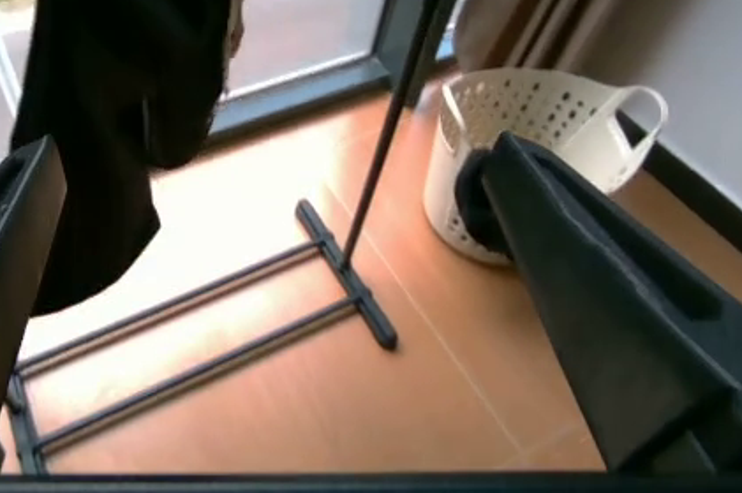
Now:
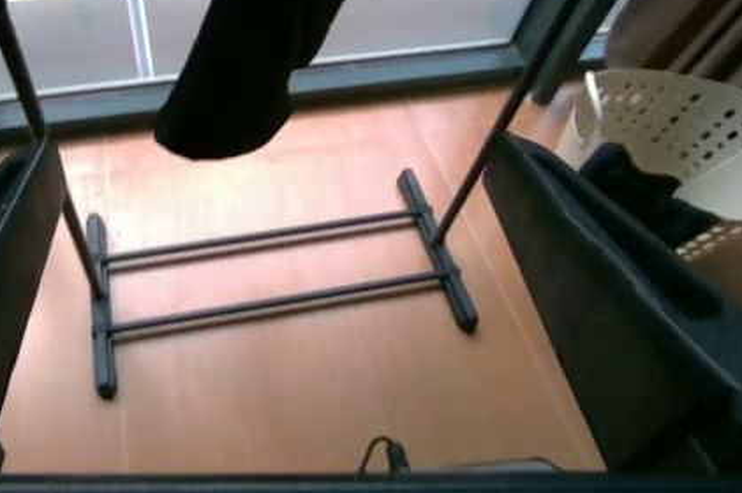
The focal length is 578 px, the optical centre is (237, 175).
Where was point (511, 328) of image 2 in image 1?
[428, 336]
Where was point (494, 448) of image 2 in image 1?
[436, 459]
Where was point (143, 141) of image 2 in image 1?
hidden
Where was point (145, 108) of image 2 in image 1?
hidden
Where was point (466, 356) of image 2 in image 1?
[394, 375]
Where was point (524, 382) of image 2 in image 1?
[450, 387]
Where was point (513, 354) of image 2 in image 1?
[435, 361]
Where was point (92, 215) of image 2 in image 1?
out of view
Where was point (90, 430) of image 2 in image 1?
out of view
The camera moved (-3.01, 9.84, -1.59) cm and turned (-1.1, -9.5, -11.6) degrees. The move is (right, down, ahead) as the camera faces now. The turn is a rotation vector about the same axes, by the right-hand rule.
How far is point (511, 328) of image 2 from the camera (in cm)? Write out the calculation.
In image 1: (428, 336)
Lens distortion: small
Without the rotation = (428, 336) rotated by (1.1, 9.5, 11.6) degrees = (501, 382)
Parallax in y = 382 - 328 = 54 px
Pixels from centre = 382 - 175 = 207 px
Depth = (focal length · move down - pixels from centre · move ahead) / parallax = (578 · 9.84 - 207 · (-1.59)) / 54 = (5687.52 - (-329.13)) / 54 = 6016.65 / 54 = 111.4 cm
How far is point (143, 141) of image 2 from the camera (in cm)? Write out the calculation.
In image 1: hidden, so can't triangulate
Depth ≈ 146.6 cm
